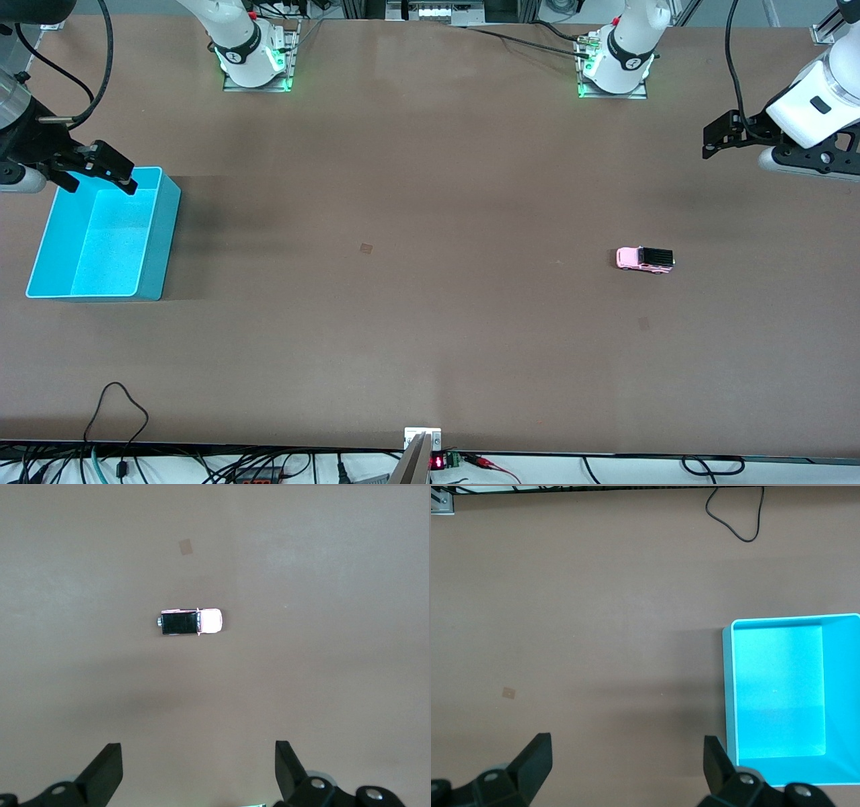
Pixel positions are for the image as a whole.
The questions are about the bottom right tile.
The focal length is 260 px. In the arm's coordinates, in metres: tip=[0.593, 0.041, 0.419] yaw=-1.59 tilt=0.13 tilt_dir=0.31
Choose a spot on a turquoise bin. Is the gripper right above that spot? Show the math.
Turquoise bin: at (730, 687)
Spot straight below the gripper: (649, 675)
Gap right in the picture ≈ 0.166 m
Gap up in the picture ≈ -0.021 m
Picture right, in the arm's axes = (cos(yaw), sin(yaw)) = (cos(-1.59), sin(-1.59)) = (-0.019, -1.000)
Picture up, in the arm's axes = (-sin(yaw), cos(yaw)) = (1.000, -0.019)
Move = gap right * picture right + gap up * picture up = 0.166 * (-0.019, -1.000) + (-0.021) * (1.000, -0.019) = (-0.024, -0.166) m
New position = tip + move = (0.593, 0.041) + (-0.024, -0.166) = (0.569, -0.125) m
Distance to move = sqrt((-0.024)^2 + (-0.166)^2) = 0.168 m
Lined up (within 0.02 m)? 0.168 >= 0.02, so no
